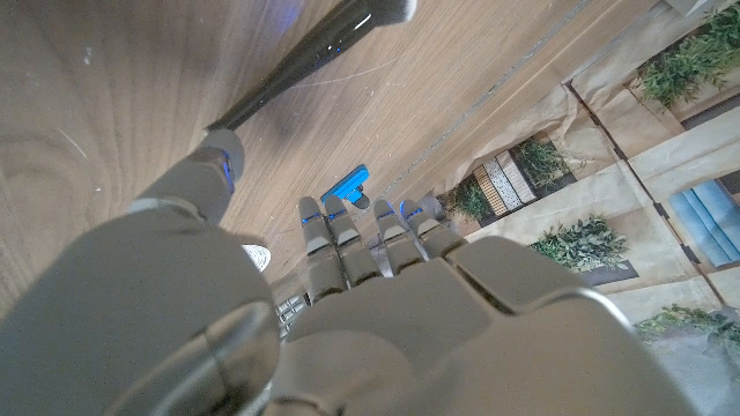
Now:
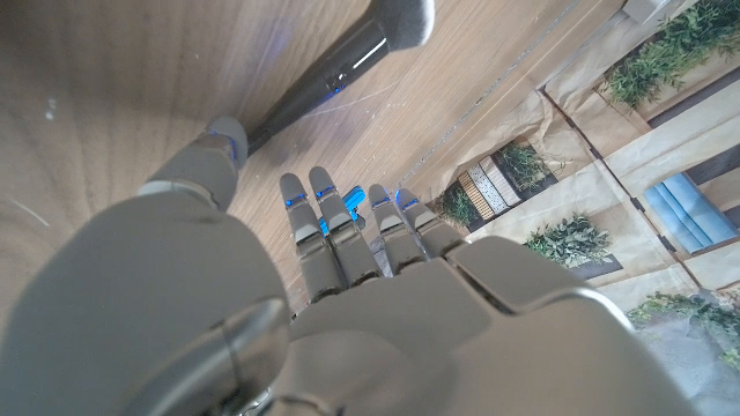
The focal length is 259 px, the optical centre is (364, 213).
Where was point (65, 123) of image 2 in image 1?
[98, 68]
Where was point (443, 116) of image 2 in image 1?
[450, 101]
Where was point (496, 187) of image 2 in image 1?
[511, 183]
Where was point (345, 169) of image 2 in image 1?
[347, 145]
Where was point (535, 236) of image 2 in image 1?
[548, 236]
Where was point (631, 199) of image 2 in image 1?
[655, 204]
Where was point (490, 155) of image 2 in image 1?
[508, 150]
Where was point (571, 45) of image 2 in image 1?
[601, 37]
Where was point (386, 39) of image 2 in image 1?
[371, 15]
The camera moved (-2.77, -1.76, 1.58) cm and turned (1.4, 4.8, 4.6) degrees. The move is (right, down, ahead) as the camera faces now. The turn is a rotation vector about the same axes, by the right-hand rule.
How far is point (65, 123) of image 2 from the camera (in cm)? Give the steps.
In image 1: (98, 68)
Lens distortion: small, but non-square pixels can throw off triangulation
Depth by eye ≈ 9.2 cm
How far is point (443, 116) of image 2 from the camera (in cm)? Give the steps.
In image 1: (450, 101)
Lens distortion: small, but non-square pixels can throw off triangulation
Depth by eye ≈ 32.5 cm
